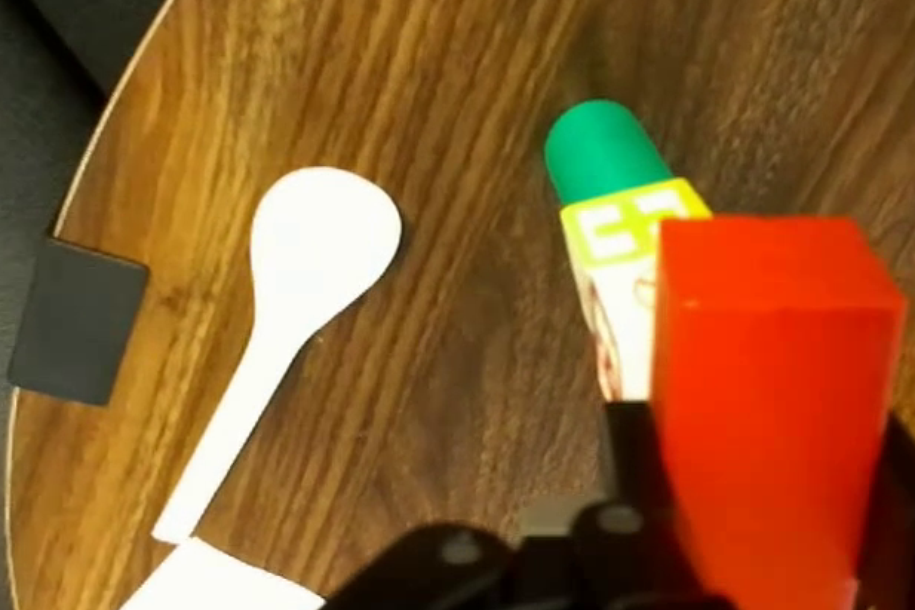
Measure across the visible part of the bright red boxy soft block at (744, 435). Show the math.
True size ≈ 3.1 cm
Edges: (656, 430), (881, 444)
Size in the image = √((881 − 656)² + (444 − 430)²) = 225 px
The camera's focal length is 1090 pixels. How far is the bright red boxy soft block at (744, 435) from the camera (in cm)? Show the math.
Depth = focal length × true size ÷ size in the image = 1090 × 3.1 ÷ 225 = 15.0 cm
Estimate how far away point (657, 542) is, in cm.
12.2
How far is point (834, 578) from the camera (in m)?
0.156
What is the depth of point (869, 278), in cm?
14.5
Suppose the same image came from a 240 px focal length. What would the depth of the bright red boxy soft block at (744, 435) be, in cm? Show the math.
Depth = focal length × true size ÷ size in the image = 240 × 3.1 ÷ 225 = 3.3 cm
